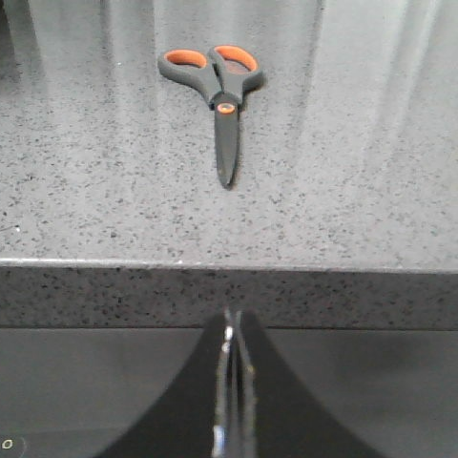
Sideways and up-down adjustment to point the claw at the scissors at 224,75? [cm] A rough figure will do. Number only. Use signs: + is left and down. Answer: +0, -5
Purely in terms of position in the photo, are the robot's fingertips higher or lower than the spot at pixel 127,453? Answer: higher
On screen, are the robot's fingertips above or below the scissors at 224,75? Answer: below
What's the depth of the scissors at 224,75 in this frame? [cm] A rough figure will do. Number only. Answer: 34
